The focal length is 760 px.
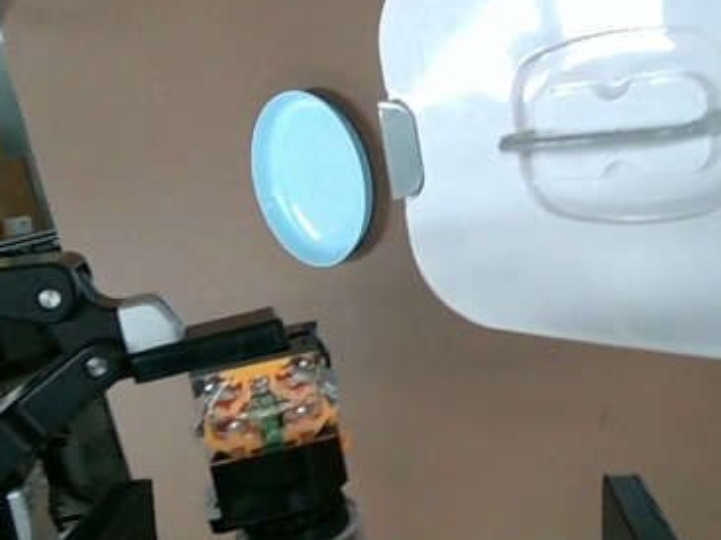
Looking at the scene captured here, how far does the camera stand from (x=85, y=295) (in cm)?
20.6

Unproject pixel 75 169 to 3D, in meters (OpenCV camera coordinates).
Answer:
(-0.461, -0.165, 1.271)

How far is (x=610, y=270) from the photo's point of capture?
1.337 ft

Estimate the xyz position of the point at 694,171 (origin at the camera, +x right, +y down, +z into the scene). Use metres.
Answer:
(0.162, -0.047, 0.353)

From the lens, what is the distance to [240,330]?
20.6cm

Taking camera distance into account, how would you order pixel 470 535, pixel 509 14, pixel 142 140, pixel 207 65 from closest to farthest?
pixel 509 14, pixel 470 535, pixel 207 65, pixel 142 140

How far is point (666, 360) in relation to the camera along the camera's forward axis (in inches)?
21.83

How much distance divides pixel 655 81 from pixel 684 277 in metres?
0.101

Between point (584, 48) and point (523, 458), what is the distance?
0.427 m

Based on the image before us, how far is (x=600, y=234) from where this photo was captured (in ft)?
1.327

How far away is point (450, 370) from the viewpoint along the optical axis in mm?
734

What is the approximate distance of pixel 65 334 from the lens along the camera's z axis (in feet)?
0.678

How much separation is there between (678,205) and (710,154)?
0.031m

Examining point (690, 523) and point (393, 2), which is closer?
point (393, 2)

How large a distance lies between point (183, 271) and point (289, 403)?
3.016 feet

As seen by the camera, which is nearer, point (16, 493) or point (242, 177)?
point (16, 493)

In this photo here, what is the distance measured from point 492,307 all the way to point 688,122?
0.180m

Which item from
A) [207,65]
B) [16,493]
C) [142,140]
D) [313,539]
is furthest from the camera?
[142,140]

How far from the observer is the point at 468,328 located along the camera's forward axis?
700 millimetres

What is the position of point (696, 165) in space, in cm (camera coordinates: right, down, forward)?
(16.2, -5.0, 35.2)

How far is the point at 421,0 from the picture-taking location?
1.465 feet

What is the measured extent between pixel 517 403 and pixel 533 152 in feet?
1.058

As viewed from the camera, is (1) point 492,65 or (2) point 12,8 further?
(2) point 12,8
